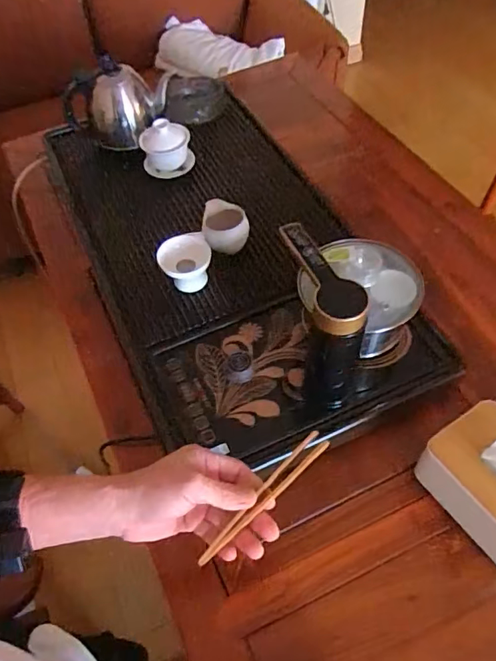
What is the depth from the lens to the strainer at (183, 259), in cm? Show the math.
Edge pixels: (185, 233), (185, 293)
True span parallel to the image plane ≈ 9.8 cm
Span in pixels = 293 - 233 = 60 px
Focal length ≈ 500 px
Depth = focal length * true span / span in pixels = 500 * 9.8 / 60 = 81.7 cm
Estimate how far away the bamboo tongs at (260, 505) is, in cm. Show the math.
Edge pixels: (318, 442), (198, 566)
True span parallel to the image plane ≈ 16.4 cm
Span in pixels = sqrt((318 - 198)^2 + (566 - 442)^2) = 173 px
Depth = focal length * true span / span in pixels = 500 * 16.4 / 173 = 47.4 cm
